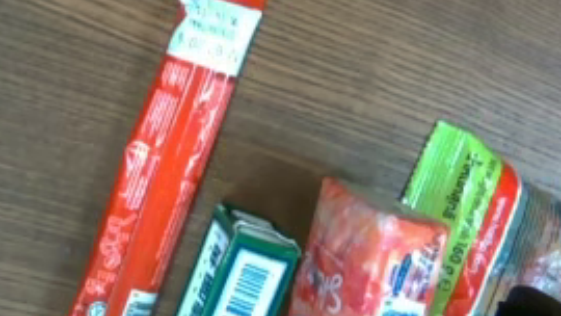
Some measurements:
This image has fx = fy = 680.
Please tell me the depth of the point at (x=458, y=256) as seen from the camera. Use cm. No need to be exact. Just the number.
28
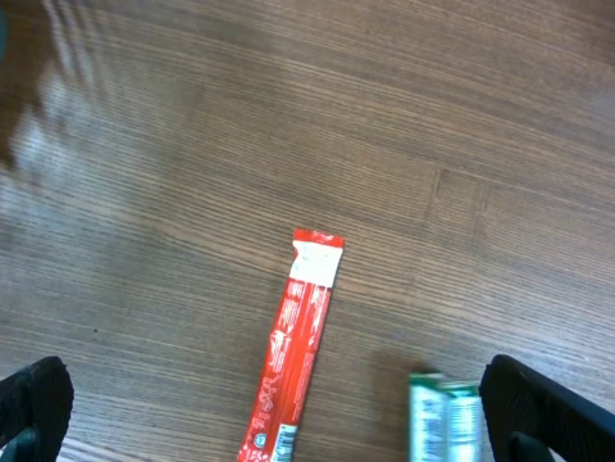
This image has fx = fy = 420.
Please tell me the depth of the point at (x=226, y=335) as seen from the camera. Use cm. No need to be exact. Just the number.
25
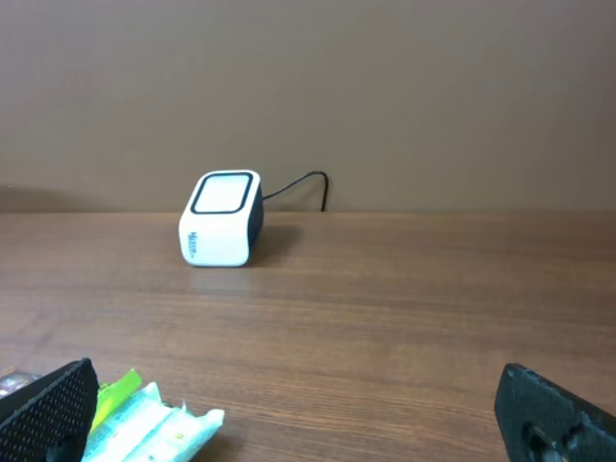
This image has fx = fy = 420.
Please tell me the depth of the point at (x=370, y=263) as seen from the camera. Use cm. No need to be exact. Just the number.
50
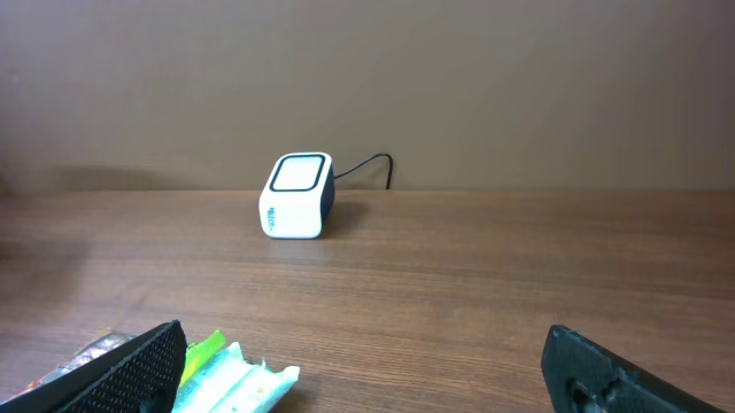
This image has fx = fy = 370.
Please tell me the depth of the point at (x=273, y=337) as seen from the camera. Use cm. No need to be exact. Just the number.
35
